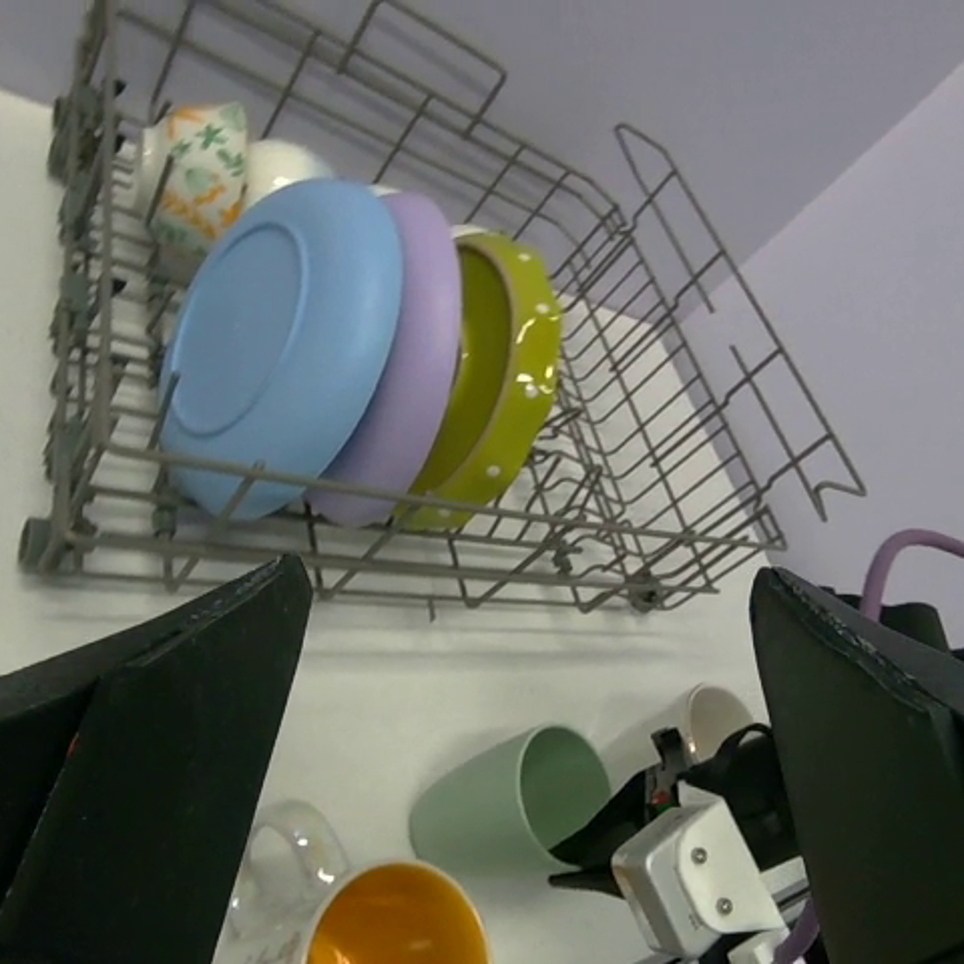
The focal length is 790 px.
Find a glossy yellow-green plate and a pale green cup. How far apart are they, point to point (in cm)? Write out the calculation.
Glossy yellow-green plate: at (505, 386), depth ≈ 43.1 cm
Pale green cup: at (495, 814), depth ≈ 41.0 cm
Difference across the image ≈ 22.6 cm
Depth difference = 43.1 - 41.0 = 2.1 cm
Distance = √(difference across the image² + depth difference²) = √(22.6² + 2.1²) = 22.7 cm
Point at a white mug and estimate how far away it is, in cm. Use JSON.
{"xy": [396, 912], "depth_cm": 36.0}
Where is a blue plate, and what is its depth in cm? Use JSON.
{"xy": [290, 310], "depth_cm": 38.7}
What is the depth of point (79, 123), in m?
0.516
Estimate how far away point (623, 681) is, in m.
0.669
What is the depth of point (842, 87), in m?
0.850
